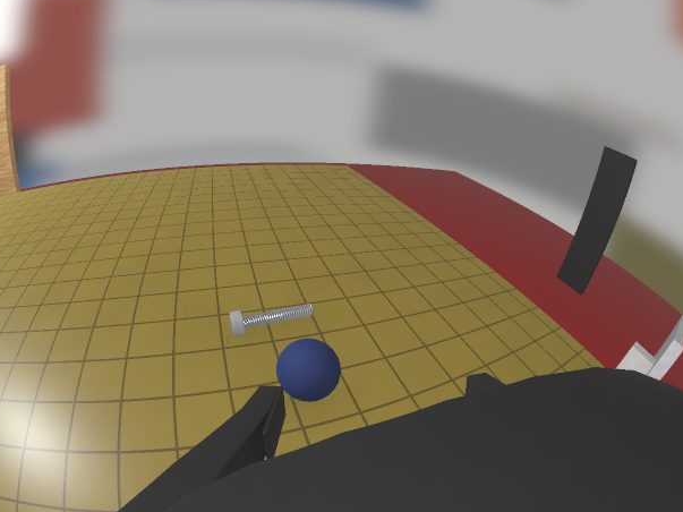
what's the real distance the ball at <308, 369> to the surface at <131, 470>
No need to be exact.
123 mm
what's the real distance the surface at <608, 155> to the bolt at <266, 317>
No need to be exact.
2848 mm
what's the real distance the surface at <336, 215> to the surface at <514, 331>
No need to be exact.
291 mm
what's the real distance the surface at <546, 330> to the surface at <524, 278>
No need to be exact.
2436 mm
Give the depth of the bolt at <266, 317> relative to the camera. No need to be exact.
227 mm
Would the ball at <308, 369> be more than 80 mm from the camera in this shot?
Yes
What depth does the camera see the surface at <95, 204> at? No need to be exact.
402 mm
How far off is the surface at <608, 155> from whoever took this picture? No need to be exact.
1757 mm
